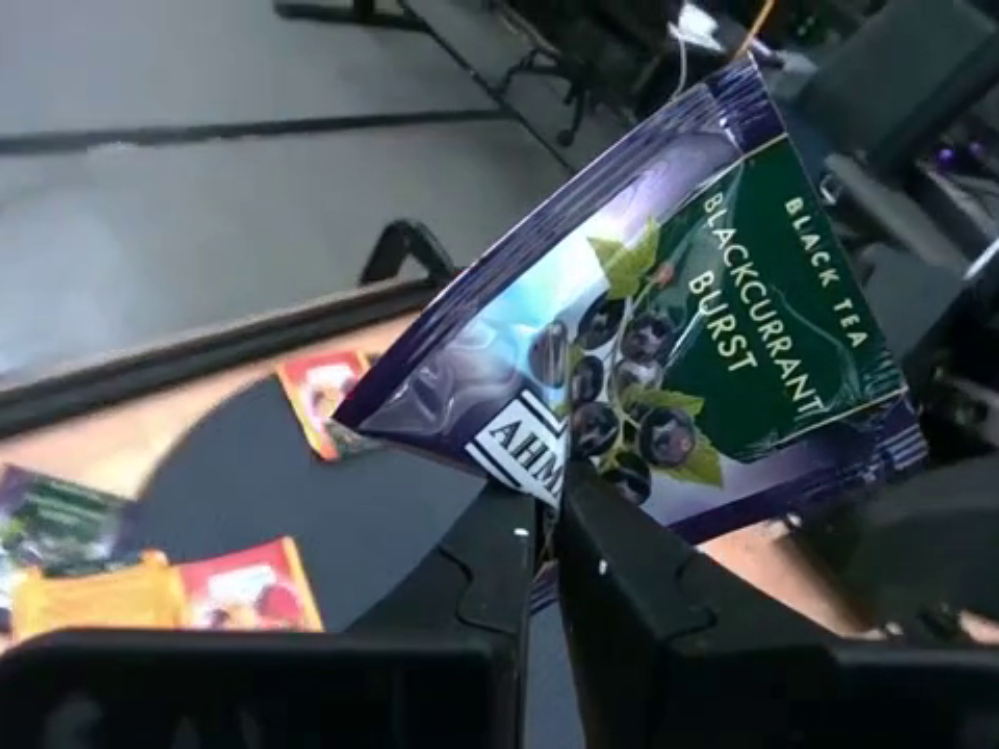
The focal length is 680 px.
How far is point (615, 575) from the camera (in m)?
0.069
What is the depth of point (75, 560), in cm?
31.6
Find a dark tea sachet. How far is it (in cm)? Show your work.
Position in the image: (650, 342)
Edges: (428, 452), (843, 255)
Span in the image = sqrt((843 - 428)**2 + (452 - 255)**2) = 459 px
True span ~ 7.1 cm
Distance = focal length * true span / span in the image = 680 * 7.1 / 459 = 10.5 cm
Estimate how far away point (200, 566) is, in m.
0.342
